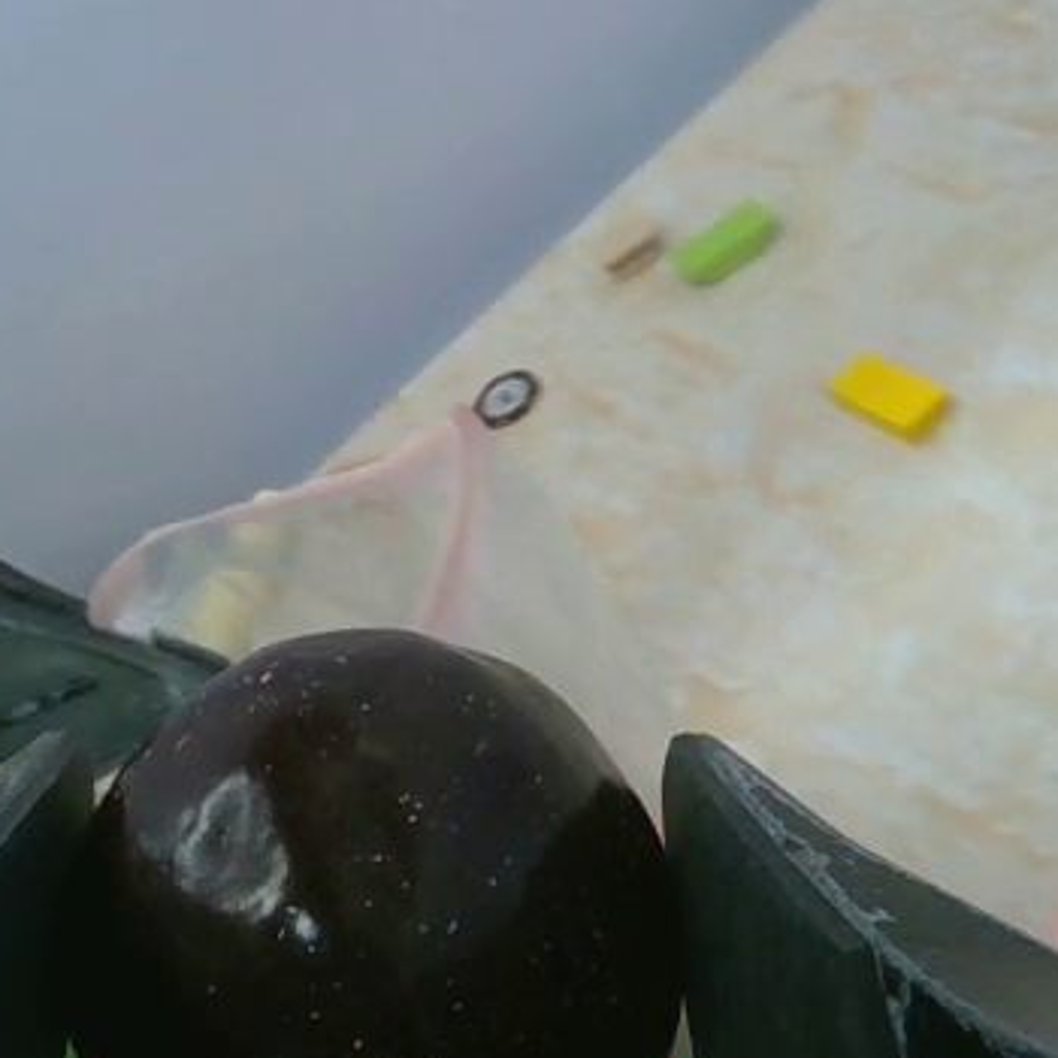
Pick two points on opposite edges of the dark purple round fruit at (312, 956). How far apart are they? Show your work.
Actual size ~ 5.5 cm
Edge pixels: (80, 956), (678, 956)
Size in pixels = 678 - 80 = 598 px
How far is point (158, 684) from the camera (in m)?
0.314
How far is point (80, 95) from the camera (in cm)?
68.2
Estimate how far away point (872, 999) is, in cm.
8.2
